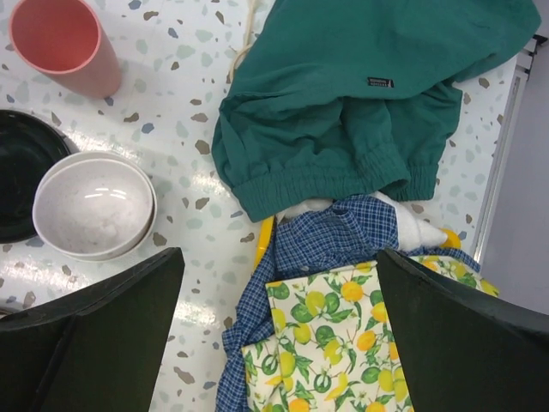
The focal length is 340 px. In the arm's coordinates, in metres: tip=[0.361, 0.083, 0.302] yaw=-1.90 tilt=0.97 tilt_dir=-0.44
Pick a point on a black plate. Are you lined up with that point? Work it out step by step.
Black plate: at (33, 146)
Going straight down, the gripper lands at: (244, 243)
Offset right in the image: about -0.249 m
Offset up in the image: about 0.115 m
Image right, in the arm's axes = (cos(yaw), sin(yaw)) = (cos(-1.90), sin(-1.90)) = (-0.323, -0.946)
Image up, in the arm's axes = (-sin(yaw), cos(yaw)) = (0.946, -0.323)
Move = offset right * image right + offset up * image up = -0.249 * (-0.323, -0.946) + 0.115 * (0.946, -0.323) = (0.189, 0.198) m
New position = tip + move = (0.361, 0.083) + (0.189, 0.198) = (0.550, 0.281) m
Distance to move = sqrt(0.189^2 + 0.198^2) = 0.274 m
Lined up (within 0.02 m)? 0.274 >= 0.02, so no
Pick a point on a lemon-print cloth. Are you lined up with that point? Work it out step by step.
Lemon-print cloth: at (328, 358)
Going straight down, the gripper lands at: (244, 243)
Offset right in the image: about 0.082 m
Offset up in the image: about -0.117 m
Image right, in the arm's axes = (cos(yaw), sin(yaw)) = (cos(-1.90), sin(-1.90)) = (-0.323, -0.946)
Image up, in the arm's axes = (-sin(yaw), cos(yaw)) = (0.946, -0.323)
Move = offset right * image right + offset up * image up = 0.082 * (-0.323, -0.946) + (-0.117) * (0.946, -0.323) = (-0.137, -0.040) m
New position = tip + move = (0.361, 0.083) + (-0.137, -0.040) = (0.224, 0.043) m
Distance to move = sqrt((-0.137)^2 + (-0.040)^2) = 0.143 m
Lined up (within 0.02 m)? 0.143 >= 0.02, so no
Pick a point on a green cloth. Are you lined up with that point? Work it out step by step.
Green cloth: at (310, 128)
Going straight down, the gripper lands at: (244, 243)
Offset right in the image: about 0.071 m
Offset up in the image: about 0.133 m
Image right, in the arm's axes = (cos(yaw), sin(yaw)) = (cos(-1.90), sin(-1.90)) = (-0.323, -0.946)
Image up, in the arm's axes = (-sin(yaw), cos(yaw)) = (0.946, -0.323)
Move = offset right * image right + offset up * image up = 0.071 * (-0.323, -0.946) + 0.133 * (0.946, -0.323) = (0.103, -0.110) m
New position = tip + move = (0.361, 0.083) + (0.103, -0.110) = (0.464, -0.027) m
Distance to move = sqrt(0.103^2 + (-0.110)^2) = 0.151 m
Lined up (within 0.02 m)? 0.151 >= 0.02, so no
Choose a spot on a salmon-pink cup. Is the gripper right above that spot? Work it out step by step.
Salmon-pink cup: at (57, 36)
Going straight down, the gripper lands at: (244, 243)
Offset right in the image: about -0.198 m
Offset up in the image: about 0.214 m
Image right, in the arm's axes = (cos(yaw), sin(yaw)) = (cos(-1.90), sin(-1.90)) = (-0.323, -0.946)
Image up, in the arm's axes = (-sin(yaw), cos(yaw)) = (0.946, -0.323)
Move = offset right * image right + offset up * image up = -0.198 * (-0.323, -0.946) + 0.214 * (0.946, -0.323) = (0.266, 0.118) m
New position = tip + move = (0.361, 0.083) + (0.266, 0.118) = (0.627, 0.201) m
Distance to move = sqrt(0.266^2 + 0.118^2) = 0.291 m
Lined up (within 0.02 m)? 0.291 >= 0.02, so no
